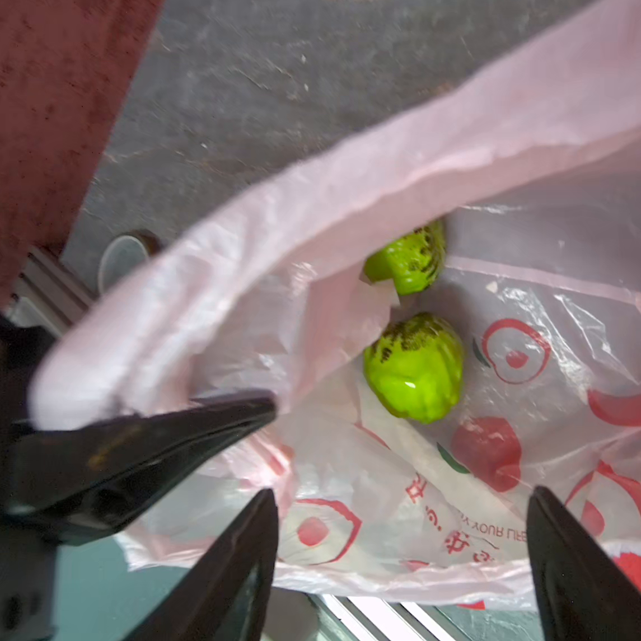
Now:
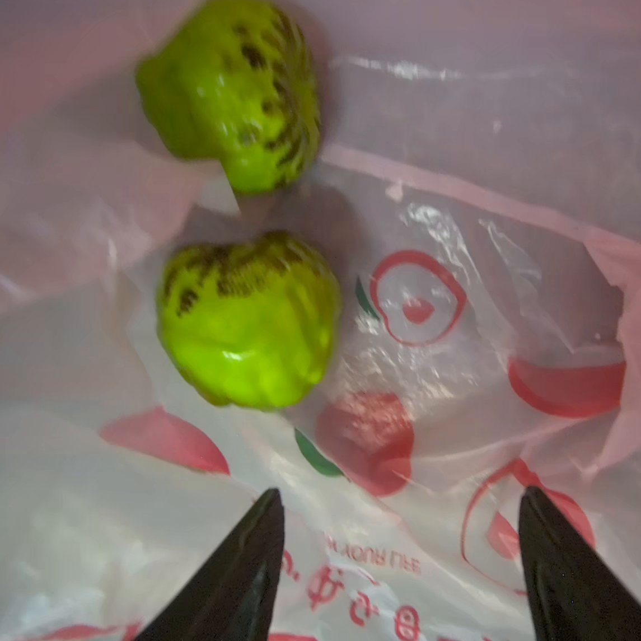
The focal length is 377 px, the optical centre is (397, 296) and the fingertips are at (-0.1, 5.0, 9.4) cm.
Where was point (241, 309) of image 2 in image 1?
[414, 357]
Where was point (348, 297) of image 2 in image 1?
[468, 352]
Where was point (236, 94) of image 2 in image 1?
[408, 247]
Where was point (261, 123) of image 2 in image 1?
[419, 259]
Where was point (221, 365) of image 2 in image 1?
[404, 390]
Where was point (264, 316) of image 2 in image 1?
[427, 360]
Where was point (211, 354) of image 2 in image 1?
[399, 383]
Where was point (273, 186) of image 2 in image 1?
[423, 289]
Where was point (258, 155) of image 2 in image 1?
[417, 275]
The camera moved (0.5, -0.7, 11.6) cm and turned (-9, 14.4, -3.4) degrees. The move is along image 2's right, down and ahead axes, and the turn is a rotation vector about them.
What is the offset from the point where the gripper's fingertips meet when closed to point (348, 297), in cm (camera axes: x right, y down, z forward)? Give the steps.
In image 1: (468, 352)
Lens distortion: small, but non-square pixels can throw off triangulation
Depth by eye ~ 20.6 cm
Right of the camera = (x - centre x) * depth / focal length = (348 - 397) * 20.6 / 377 = -2.7 cm
Down from the camera = (y - centre y) * depth / focal length = (297 - 296) * 20.6 / 377 = 0.1 cm
Offset = (right, down, depth) - fingertips = (-2.7, 0.1, 20.6) - (-0.1, 5.0, 9.4) = (-2.6, -4.9, 11.2) cm
Would closing now pinch that exact spot? no
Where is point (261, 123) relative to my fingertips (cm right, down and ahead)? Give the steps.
In image 1: (419, 259)
Lens distortion: small, but non-square pixels can throw off triangulation
Depth by eye ~ 14.6 cm
Right of the camera ~ -5.3 cm
Down from the camera ~ -6.3 cm
Offset = (right, down, depth) - fingertips = (-5.3, -6.3, 14.6) - (-0.1, 5.0, 9.4) = (-5.2, -11.3, 5.2) cm
Would closing now pinch that exact spot? no
